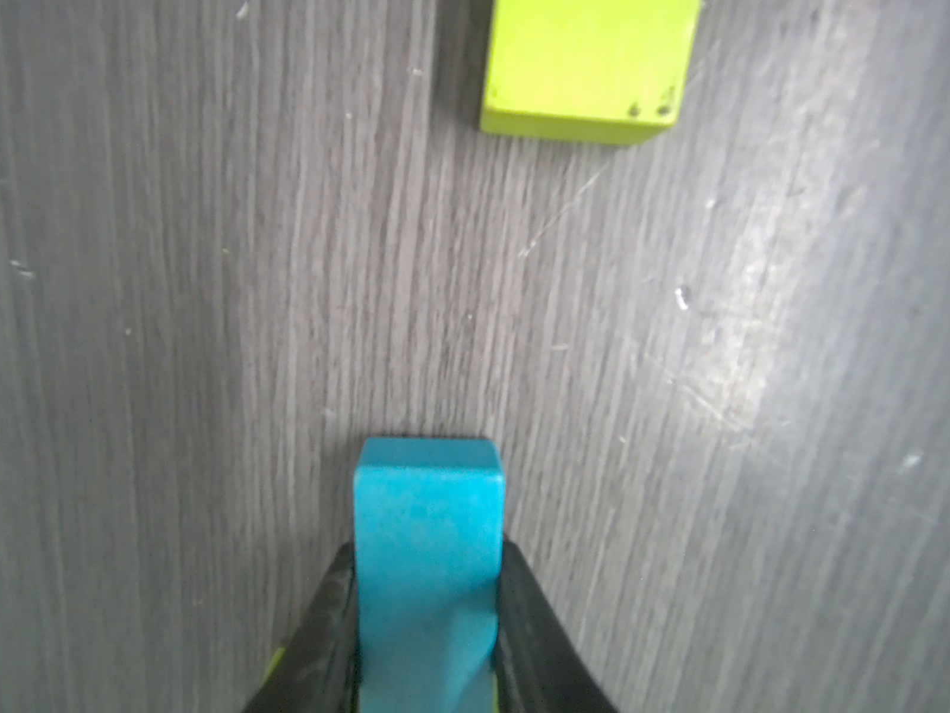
### The lime green block at x=586, y=65, left or right of the fingertips, and how much (millimetres)? Leave out the unit. Count right as positive.
24

### What is the remaining forward travel for the fingers to reach the lime green block at x=586, y=65 (millimetres)? Leave out the unit.
7

### Give the two-axis move, ignoring depth, that centers the gripper on the blue block at x=428, y=483. (Unit: millimetres) Leave out the unit. Positive means right and down.
[1, -35]

### What depth does the camera see the blue block at x=428, y=483 at (millimetres)? Leave out the unit.
71

### need the TCP aimed at the lime green block at x=586, y=65, camera frame up or down?
up

